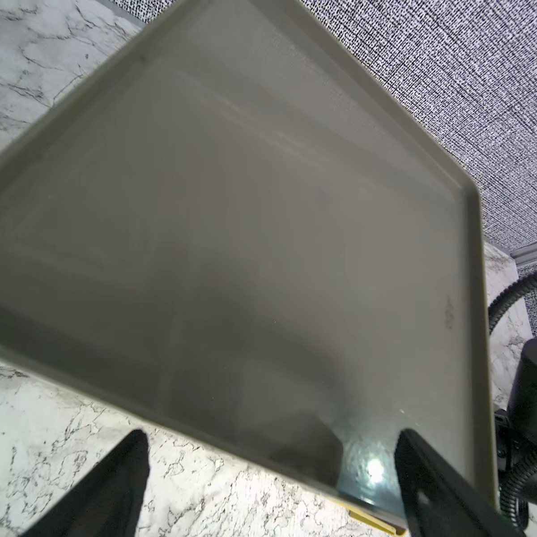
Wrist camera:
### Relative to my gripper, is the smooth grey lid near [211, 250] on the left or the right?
left

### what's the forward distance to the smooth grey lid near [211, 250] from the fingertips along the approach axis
37 millimeters

